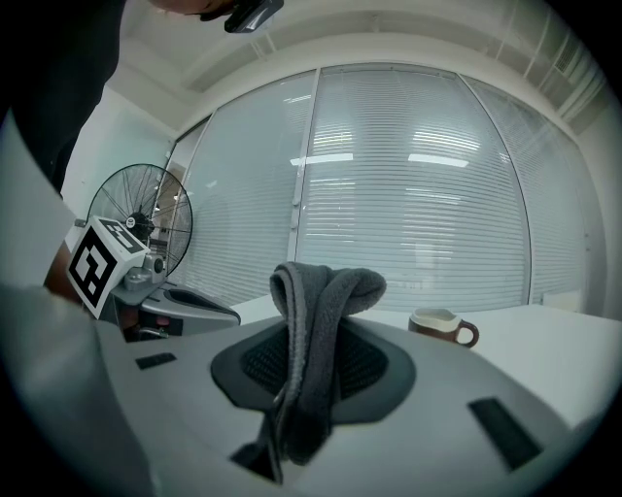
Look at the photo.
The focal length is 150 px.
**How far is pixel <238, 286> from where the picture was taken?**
About 24.4 in.

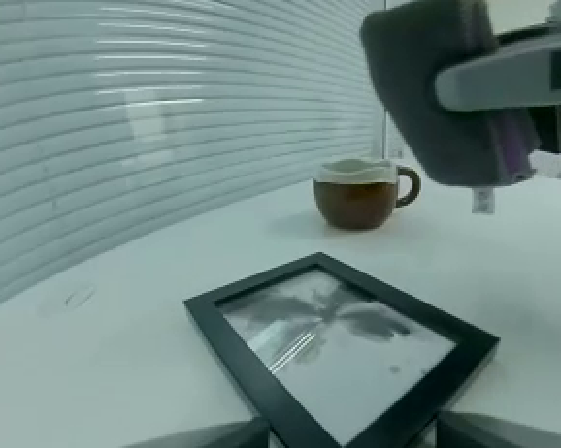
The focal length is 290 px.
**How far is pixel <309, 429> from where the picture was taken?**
About 3.5 in.

